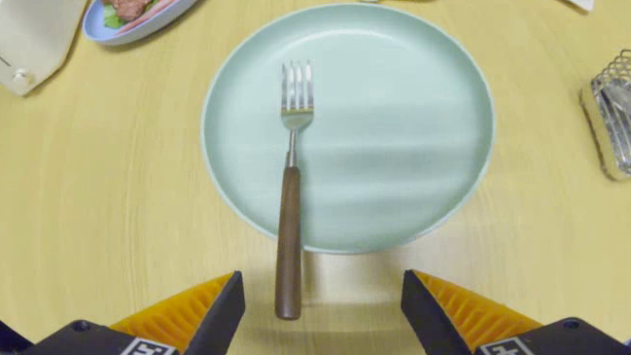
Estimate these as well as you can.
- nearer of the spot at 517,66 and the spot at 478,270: The spot at 478,270.
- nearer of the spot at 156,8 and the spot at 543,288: The spot at 543,288.
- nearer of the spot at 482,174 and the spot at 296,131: The spot at 482,174.
